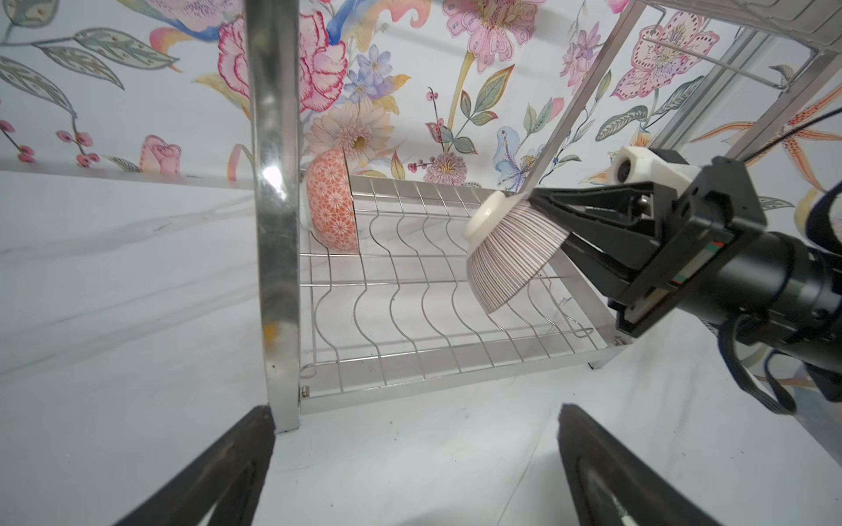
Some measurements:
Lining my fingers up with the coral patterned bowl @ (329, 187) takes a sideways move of 8.6 centimeters left.
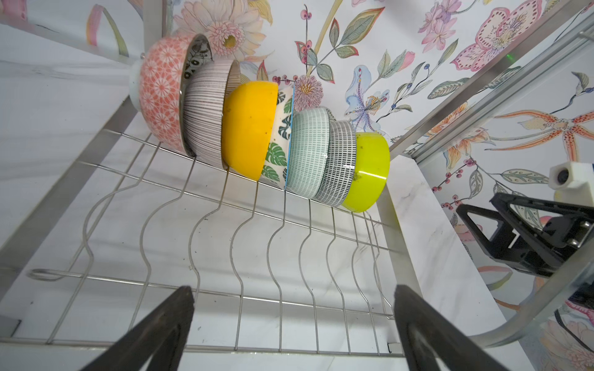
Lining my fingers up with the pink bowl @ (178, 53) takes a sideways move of 9.7 centimeters left.
